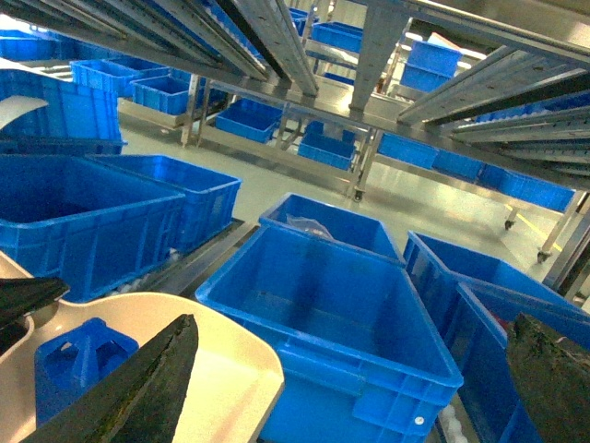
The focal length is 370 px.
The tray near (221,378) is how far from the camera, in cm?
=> 31.0 centimeters
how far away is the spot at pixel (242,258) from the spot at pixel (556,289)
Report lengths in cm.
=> 92.5 centimeters
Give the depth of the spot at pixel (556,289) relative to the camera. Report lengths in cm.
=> 102.7 centimeters
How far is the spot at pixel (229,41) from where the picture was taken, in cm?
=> 73.8 centimeters
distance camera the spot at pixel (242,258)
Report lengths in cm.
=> 59.8 centimeters
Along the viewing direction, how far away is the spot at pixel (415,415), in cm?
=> 40.8 centimeters
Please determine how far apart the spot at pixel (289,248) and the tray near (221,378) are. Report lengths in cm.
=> 50.2 centimeters
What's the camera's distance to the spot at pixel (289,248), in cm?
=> 80.3 centimeters
